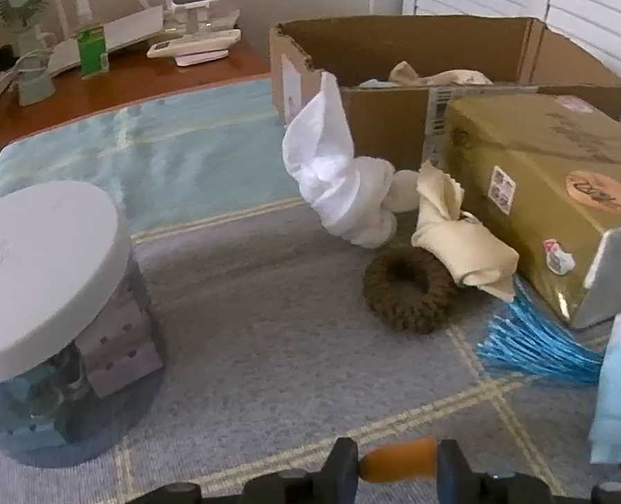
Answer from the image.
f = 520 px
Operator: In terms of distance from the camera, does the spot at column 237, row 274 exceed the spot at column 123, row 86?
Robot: No
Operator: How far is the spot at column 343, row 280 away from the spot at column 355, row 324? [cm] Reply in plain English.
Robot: The spot at column 355, row 324 lies at a distance from the spot at column 343, row 280 of about 2.9cm.
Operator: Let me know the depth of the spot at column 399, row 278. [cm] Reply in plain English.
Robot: The spot at column 399, row 278 appears at a camera distance of 23.7cm.
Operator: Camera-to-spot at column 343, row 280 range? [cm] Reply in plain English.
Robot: The spot at column 343, row 280 lies at roughly 24.4cm from the camera.
